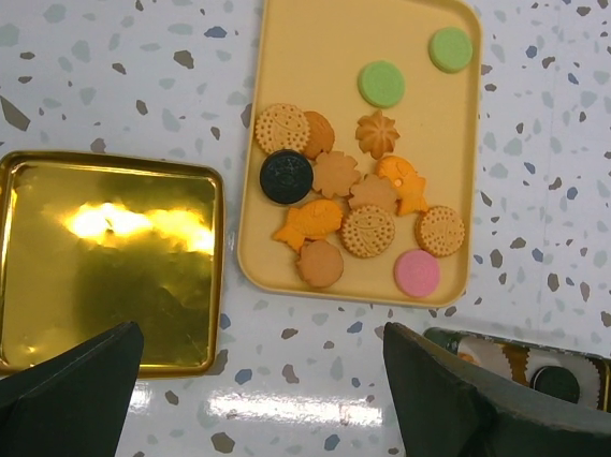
If the gripper moves 20cm in the direction it points, is it still short of the yellow tray at 309,43, or not? Answer yes or no.
yes

Is the yellow tray at 309,43 sitting left or right of the fingertips?
right

